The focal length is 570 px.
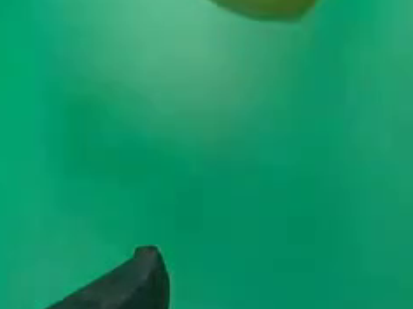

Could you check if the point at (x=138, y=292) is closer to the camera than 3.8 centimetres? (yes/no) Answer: no
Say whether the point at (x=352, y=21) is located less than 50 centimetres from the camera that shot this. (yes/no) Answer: yes
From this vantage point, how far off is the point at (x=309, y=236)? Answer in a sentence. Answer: The point at (x=309, y=236) appears at a camera distance of 19.8 centimetres.
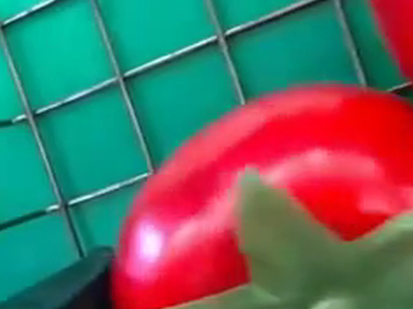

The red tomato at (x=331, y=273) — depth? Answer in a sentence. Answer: In this image, the depth of the red tomato at (x=331, y=273) is roughly 7.7 centimetres.
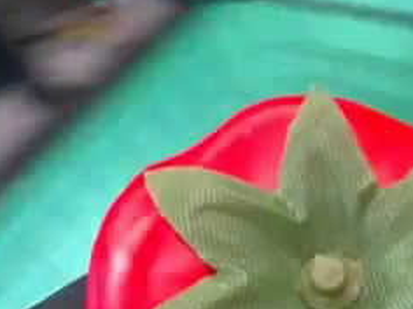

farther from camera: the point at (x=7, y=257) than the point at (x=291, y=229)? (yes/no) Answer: yes
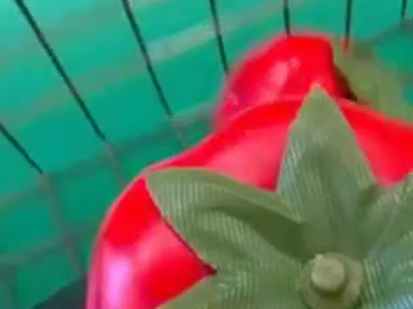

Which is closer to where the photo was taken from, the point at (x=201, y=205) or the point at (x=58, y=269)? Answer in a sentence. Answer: Looking at the point at (x=201, y=205) and the point at (x=58, y=269), the camera sits closer to the point at (x=201, y=205).
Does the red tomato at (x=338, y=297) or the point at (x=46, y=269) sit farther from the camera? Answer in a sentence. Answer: In terms of distance to the camera, between the red tomato at (x=338, y=297) and the point at (x=46, y=269) the larger belongs to the point at (x=46, y=269).
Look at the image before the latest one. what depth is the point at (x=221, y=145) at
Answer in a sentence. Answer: The range from the camera to the point at (x=221, y=145) is 8.0 centimetres.
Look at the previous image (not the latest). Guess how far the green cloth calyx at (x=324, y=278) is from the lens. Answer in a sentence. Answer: The estimated depth of the green cloth calyx at (x=324, y=278) from the camera is 6.4 centimetres.
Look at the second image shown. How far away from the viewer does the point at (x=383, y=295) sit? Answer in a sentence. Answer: The z-distance from the camera to the point at (x=383, y=295) is 7.6 centimetres.
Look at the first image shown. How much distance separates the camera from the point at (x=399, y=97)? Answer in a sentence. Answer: From where the picture was taken, the point at (x=399, y=97) is about 23.8 centimetres away.
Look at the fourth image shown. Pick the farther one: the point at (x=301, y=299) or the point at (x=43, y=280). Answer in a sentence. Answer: Of the point at (x=301, y=299) and the point at (x=43, y=280), the one farther from the camera is the point at (x=43, y=280).
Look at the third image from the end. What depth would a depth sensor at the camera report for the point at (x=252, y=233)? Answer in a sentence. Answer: In camera coordinates, the point at (x=252, y=233) has a depth of 7.9 centimetres.
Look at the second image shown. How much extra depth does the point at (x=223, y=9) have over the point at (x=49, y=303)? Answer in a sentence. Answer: Compared with the point at (x=49, y=303), the point at (x=223, y=9) is farther from the lens by 6.1 centimetres.
